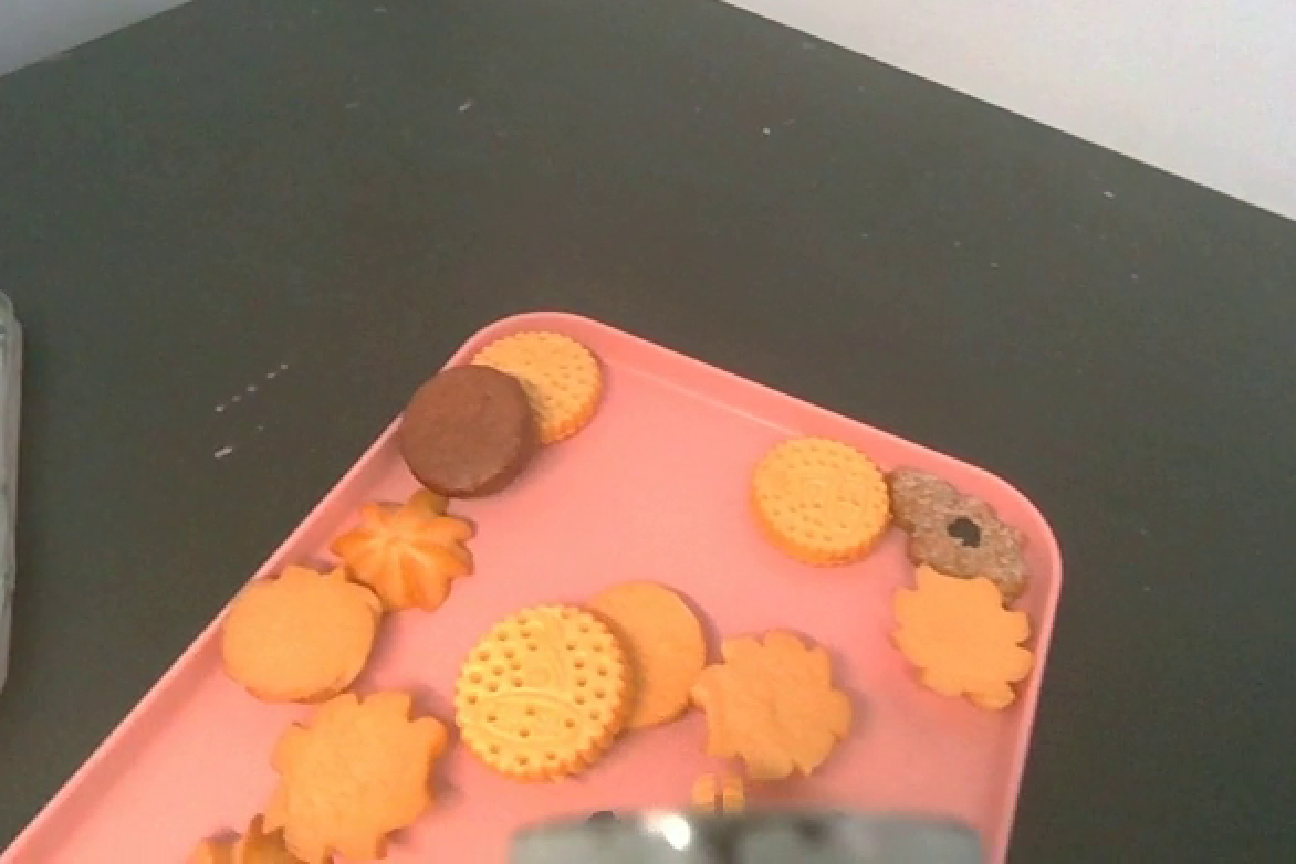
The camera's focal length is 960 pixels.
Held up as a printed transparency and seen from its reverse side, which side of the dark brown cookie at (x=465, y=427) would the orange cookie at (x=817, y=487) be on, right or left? Left
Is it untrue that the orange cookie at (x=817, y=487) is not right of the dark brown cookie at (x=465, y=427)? Yes
